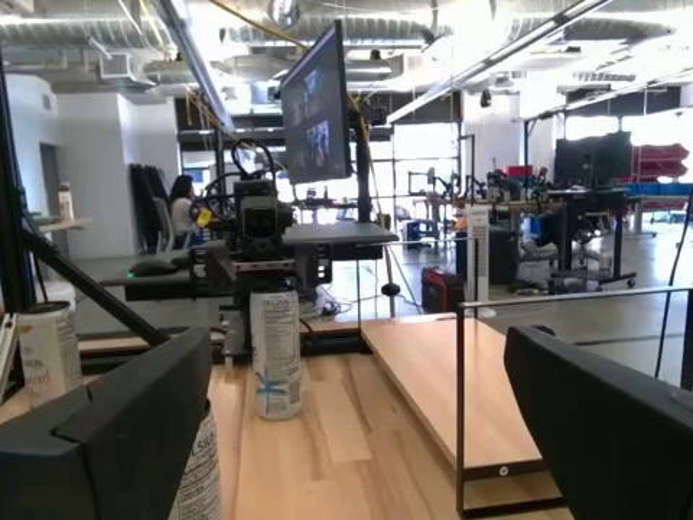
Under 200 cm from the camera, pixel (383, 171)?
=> No
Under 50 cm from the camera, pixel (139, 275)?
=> No
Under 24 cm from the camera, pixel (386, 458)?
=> No
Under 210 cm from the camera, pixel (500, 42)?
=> No
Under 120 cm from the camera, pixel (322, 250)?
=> Yes
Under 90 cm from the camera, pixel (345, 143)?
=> No
